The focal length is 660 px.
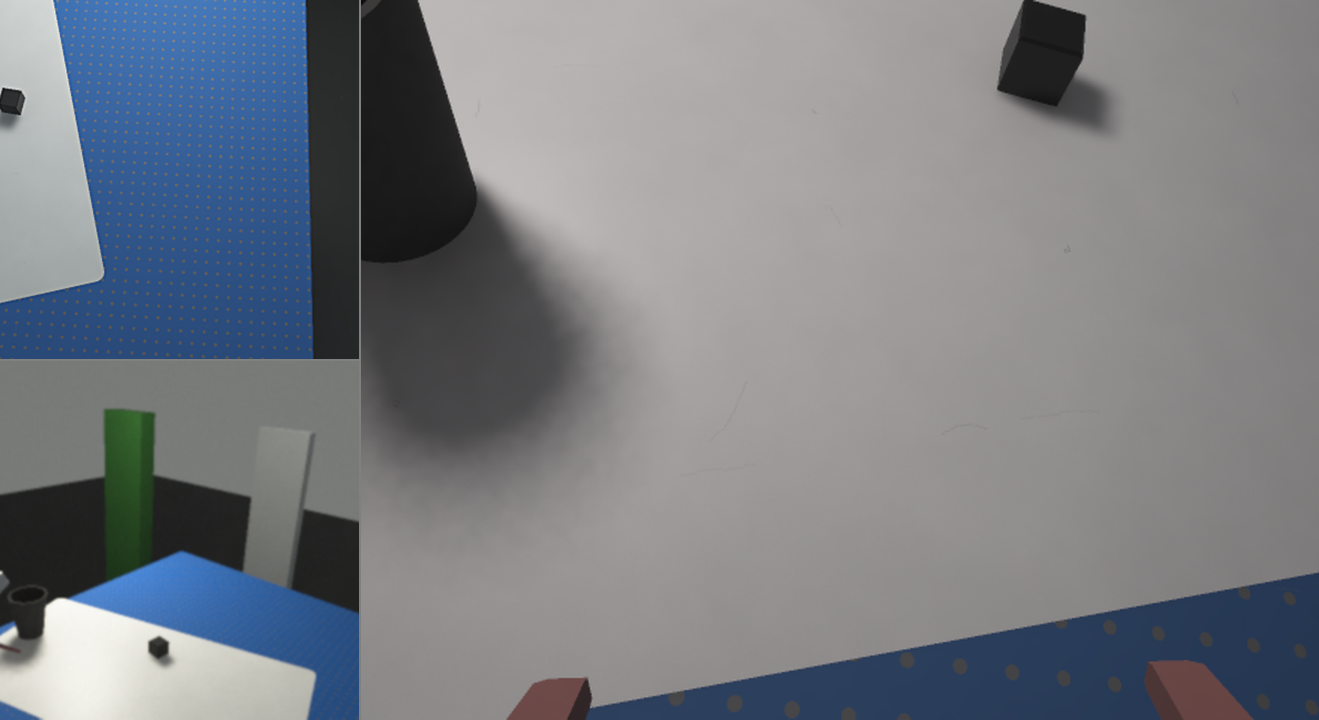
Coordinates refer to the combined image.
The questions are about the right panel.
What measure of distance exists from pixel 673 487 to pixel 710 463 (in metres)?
0.014

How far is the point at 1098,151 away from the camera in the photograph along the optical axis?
31.6cm

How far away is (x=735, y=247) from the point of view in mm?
262

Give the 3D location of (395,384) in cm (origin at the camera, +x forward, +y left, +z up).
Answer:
(21.9, 14.8, -0.8)

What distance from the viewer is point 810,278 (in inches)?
10.27

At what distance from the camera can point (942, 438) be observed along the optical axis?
238 mm

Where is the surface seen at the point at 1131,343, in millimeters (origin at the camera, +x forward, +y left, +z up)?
(268, -119, 6)

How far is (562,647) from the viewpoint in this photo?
0.192 metres

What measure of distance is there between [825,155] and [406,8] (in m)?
0.158

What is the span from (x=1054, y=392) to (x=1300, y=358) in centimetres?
11.4

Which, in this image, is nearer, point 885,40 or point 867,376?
point 867,376

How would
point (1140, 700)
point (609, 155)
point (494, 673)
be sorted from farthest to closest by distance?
1. point (609, 155)
2. point (1140, 700)
3. point (494, 673)

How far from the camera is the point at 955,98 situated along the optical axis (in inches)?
12.52

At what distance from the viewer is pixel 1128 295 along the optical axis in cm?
27.9

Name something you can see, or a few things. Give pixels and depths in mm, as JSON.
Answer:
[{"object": "cube", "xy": [1042, 53], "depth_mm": 301}]

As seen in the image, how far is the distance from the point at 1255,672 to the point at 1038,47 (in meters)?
0.262

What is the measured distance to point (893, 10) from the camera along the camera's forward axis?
13.42 inches

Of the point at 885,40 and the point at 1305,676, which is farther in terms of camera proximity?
the point at 885,40
